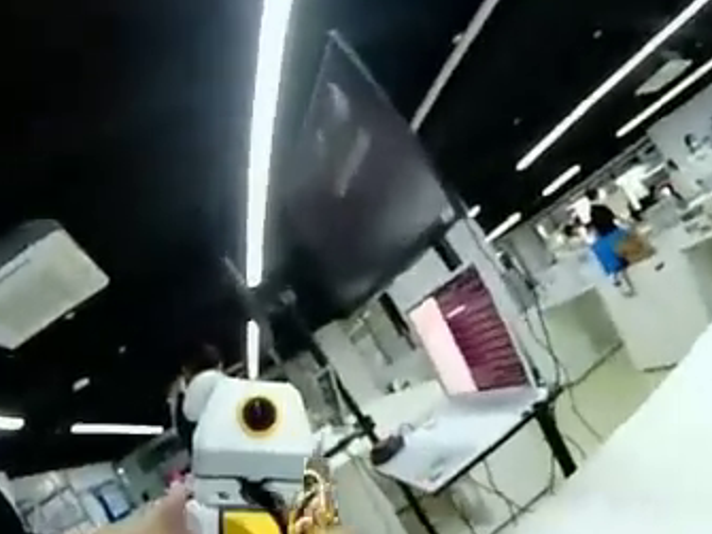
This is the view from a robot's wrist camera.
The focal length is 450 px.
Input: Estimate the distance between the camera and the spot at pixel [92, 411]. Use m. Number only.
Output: 4.4
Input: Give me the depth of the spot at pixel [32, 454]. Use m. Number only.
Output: 4.1
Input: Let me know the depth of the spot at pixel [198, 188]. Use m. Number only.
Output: 3.1
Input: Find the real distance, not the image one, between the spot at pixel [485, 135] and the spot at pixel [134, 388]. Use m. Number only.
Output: 4.8
